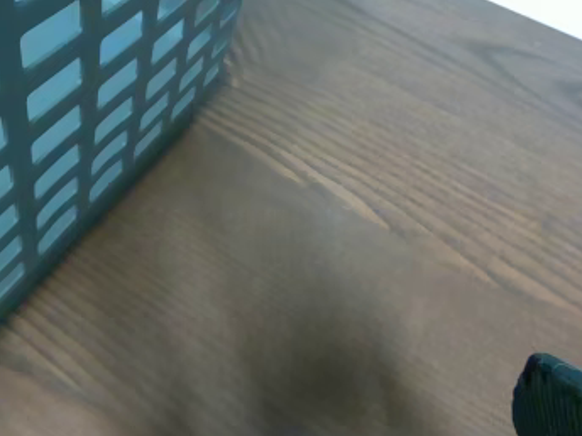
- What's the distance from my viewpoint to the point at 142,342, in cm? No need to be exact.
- About 28 centimetres.
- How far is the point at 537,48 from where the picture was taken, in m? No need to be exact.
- The depth is 0.53 metres.
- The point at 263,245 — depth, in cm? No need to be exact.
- Roughly 33 centimetres from the viewpoint.
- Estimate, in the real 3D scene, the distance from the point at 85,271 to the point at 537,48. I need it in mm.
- It comes to 461 millimetres.
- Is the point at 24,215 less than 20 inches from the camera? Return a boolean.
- True
